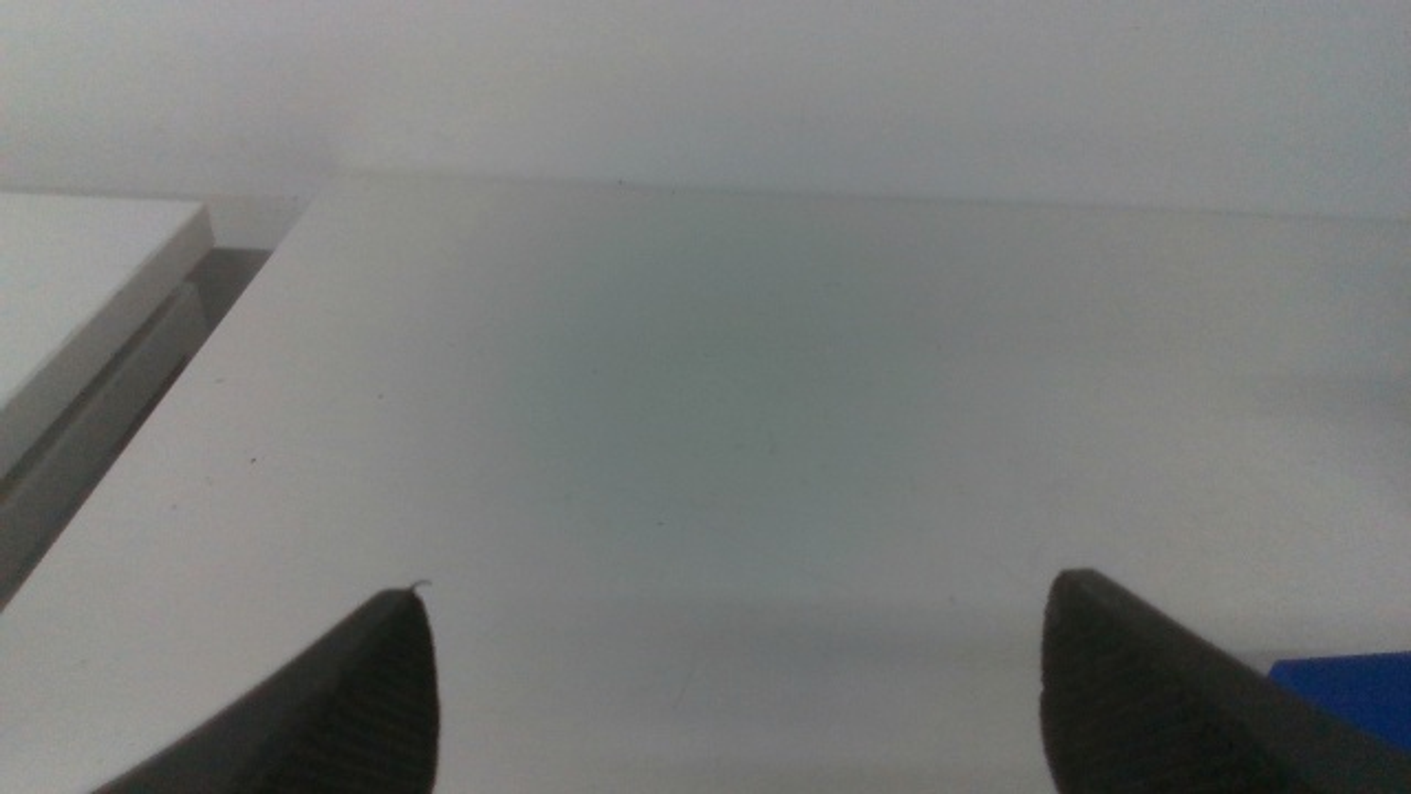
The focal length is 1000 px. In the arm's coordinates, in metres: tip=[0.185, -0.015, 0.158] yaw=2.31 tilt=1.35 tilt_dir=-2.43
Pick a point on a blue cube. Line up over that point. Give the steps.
Blue cube: pixel (1350, 689)
Going straight down, the gripper lands: below the image
Error right in the image ≈ 0.172 m
Error up in the image ≈ 0.086 m
Image right, in the arm's axes = (cos(yaw), sin(yaw)) = (cos(2.31), sin(2.31)) = (-0.674, 0.739)
Image up, in the arm's axes = (-sin(yaw), cos(yaw)) = (-0.739, -0.674)
Move = error right × image right + error up × image up = 0.172 × (-0.674, 0.739) + 0.086 × (-0.739, -0.674) = (-0.179, 0.069) m
Goal = tip + move = (0.185, -0.015) + (-0.179, 0.069) = (0.006, 0.054) m
Length of the move = √((-0.179)² + 0.069²) = 0.192 m
Lined up to begin with (within 0.02 m)? 0.192 ≥ 0.02, so no
